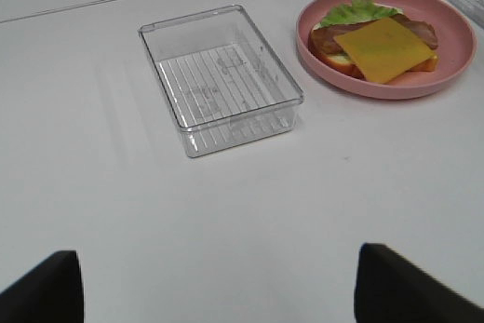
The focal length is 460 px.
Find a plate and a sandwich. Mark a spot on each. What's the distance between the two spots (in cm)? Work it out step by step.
Plate: at (454, 32), depth ≈ 57.1 cm
Sandwich: at (365, 39), depth ≈ 54.7 cm
Difference in the image plane ≈ 11.8 cm
Depth difference = 57.1 - 54.7 = 2.4 cm
Straight-line distance = √(difference in the image plane² + depth difference²) = √(11.8² + 2.4²) = 12.0 cm
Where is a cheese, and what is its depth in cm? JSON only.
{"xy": [383, 48], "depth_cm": 54.0}
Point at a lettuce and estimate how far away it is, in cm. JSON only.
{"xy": [361, 10], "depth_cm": 59.7}
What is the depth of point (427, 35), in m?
0.556
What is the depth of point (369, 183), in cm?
44.7
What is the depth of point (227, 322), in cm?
36.1
